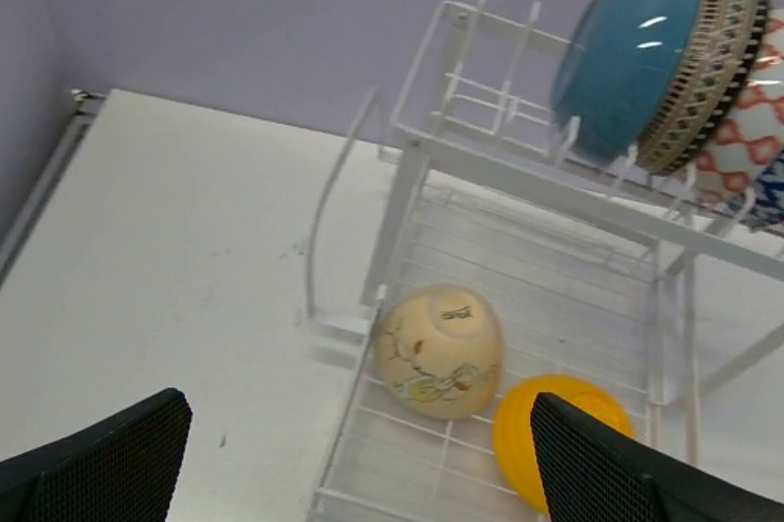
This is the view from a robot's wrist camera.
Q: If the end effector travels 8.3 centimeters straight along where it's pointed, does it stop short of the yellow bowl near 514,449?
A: yes
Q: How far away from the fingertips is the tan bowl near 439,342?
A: 30.6 centimeters
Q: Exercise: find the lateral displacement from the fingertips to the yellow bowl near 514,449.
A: 10.7 centimeters to the right
